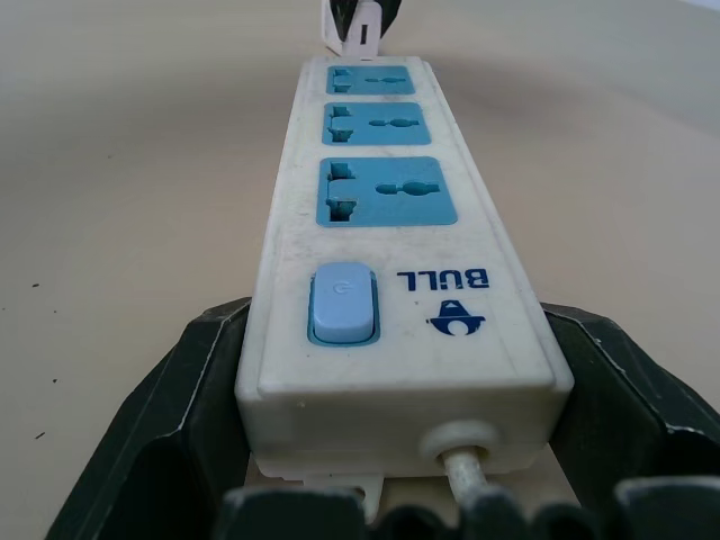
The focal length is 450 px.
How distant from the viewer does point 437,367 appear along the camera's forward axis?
6.9 centimetres

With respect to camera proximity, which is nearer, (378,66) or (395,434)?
(395,434)

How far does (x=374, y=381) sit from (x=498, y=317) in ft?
0.083

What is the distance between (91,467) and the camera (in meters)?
0.057

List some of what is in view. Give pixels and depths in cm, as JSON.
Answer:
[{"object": "charger", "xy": [357, 28], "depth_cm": 23.0}, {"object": "blue switch", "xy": [341, 302], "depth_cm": 7.5}]

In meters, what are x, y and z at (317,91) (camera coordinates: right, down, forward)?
(-0.013, -0.064, 0.160)

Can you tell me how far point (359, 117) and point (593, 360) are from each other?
0.335 ft

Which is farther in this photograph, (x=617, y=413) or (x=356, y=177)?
(x=356, y=177)

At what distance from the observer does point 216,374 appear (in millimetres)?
66

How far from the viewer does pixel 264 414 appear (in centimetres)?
6.9

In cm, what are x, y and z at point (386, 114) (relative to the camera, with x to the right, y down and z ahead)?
(1.0, -5.0, 14.2)

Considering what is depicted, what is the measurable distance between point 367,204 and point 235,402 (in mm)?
54

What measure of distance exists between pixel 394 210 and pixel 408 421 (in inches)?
1.91

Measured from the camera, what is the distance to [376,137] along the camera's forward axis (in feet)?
0.426

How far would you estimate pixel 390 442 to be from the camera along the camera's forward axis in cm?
7.5

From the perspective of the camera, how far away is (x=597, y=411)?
66mm

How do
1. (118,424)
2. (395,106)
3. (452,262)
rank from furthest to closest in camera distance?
(395,106) → (452,262) → (118,424)

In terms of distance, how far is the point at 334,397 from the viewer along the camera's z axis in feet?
0.221
